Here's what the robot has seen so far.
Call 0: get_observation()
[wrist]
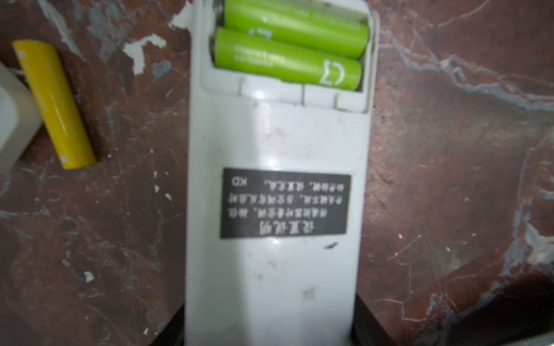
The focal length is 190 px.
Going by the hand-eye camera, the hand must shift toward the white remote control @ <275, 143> up.
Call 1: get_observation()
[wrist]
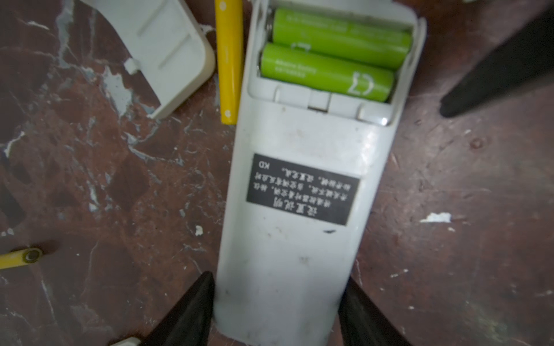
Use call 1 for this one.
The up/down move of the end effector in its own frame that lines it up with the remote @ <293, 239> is 34 mm up.
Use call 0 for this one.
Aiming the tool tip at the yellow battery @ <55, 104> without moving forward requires 83 mm to the left and 76 mm up.
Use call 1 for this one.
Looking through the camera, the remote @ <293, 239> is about 73 mm away.
